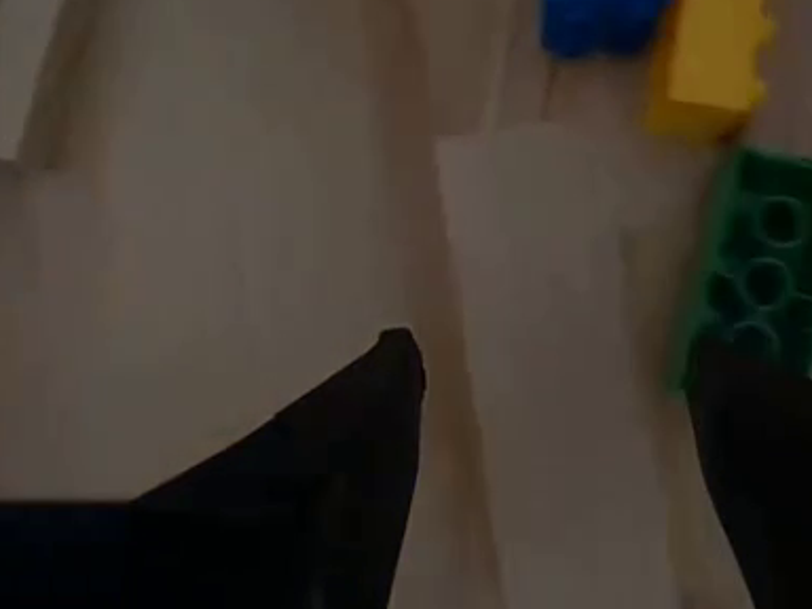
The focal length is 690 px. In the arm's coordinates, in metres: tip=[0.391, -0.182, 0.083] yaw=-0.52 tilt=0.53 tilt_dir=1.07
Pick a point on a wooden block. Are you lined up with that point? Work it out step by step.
Wooden block: pixel (540, 349)
Spot straight below the gripper: (543, 374)
Error right in the picture ≈ -0.001 m
Error up in the picture ≈ 0.006 m
Picture right, in the arm's axes = (cos(yaw), sin(yaw)) = (cos(-0.52), sin(-0.52)) = (0.868, -0.497)
Picture up, in the arm's axes = (-sin(yaw), cos(yaw)) = (0.497, 0.868)
Move = error right × picture right + error up × picture up = -0.001 × (0.868, -0.497) + 0.006 × (0.497, 0.868) = (0.002, 0.006) m
Goal = tip + move = (0.391, -0.182) + (0.002, 0.006) = (0.393, -0.176) m
Length of the move = √(0.002² + 0.006²) = 0.006 m
Lined up (within 0.02 m)? 0.006 < 0.02, so yes
